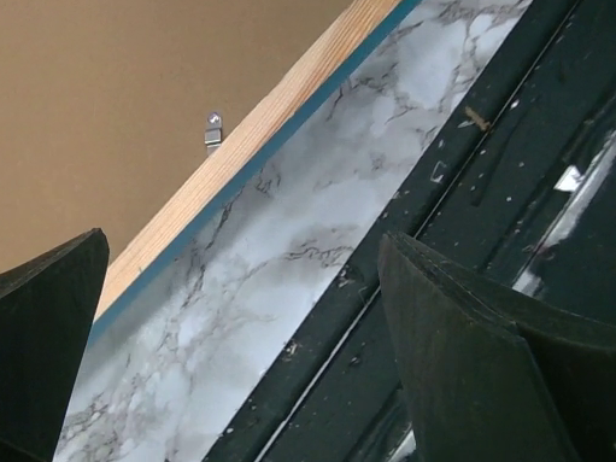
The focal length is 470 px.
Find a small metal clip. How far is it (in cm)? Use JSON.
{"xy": [215, 120], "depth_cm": 21.5}
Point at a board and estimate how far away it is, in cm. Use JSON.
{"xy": [64, 34], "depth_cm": 25.2}
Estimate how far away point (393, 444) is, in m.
0.284
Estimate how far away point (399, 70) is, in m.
0.294
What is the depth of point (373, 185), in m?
0.293
